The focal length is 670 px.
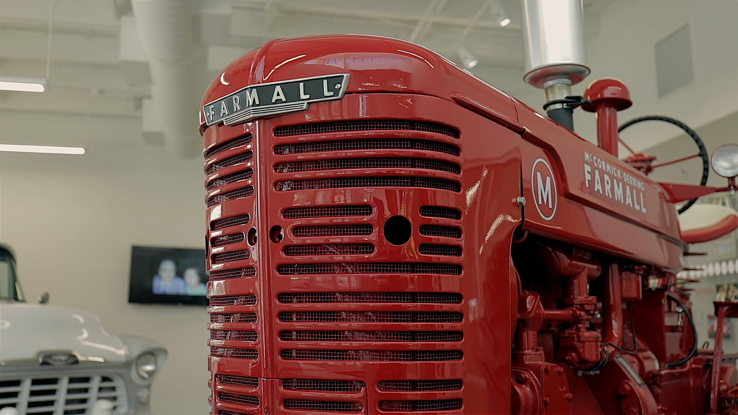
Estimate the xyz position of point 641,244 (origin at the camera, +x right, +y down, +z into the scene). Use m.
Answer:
(1.22, 0.16, 3.01)

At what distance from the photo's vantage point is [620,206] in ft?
9.23

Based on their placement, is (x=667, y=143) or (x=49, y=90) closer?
(x=667, y=143)

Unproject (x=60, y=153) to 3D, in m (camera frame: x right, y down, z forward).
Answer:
(-4.69, -0.82, 10.23)

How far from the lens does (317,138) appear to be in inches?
71.5

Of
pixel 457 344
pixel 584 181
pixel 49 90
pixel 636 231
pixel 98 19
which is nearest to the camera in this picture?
pixel 457 344

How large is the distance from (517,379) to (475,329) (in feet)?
1.07

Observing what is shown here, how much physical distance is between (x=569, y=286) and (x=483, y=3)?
21.1 feet

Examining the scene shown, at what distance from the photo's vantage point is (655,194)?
10.8 ft

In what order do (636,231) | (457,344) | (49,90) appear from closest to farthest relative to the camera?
(457,344)
(636,231)
(49,90)

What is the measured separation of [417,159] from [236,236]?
0.57m

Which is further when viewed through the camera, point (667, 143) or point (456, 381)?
point (667, 143)

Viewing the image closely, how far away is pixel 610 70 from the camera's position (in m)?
9.12

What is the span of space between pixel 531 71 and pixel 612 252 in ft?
3.38

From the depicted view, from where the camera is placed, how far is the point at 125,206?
10.3 m

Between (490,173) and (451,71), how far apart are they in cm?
32

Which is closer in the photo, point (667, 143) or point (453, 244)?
point (453, 244)

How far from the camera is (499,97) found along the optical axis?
212cm

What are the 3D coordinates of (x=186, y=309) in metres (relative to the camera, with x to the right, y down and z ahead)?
(-2.76, 1.55, 10.20)

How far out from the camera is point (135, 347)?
4.73 m

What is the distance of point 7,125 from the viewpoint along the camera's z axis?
10422 millimetres

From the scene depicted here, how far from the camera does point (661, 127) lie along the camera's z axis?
796cm

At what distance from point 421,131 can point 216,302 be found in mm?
811
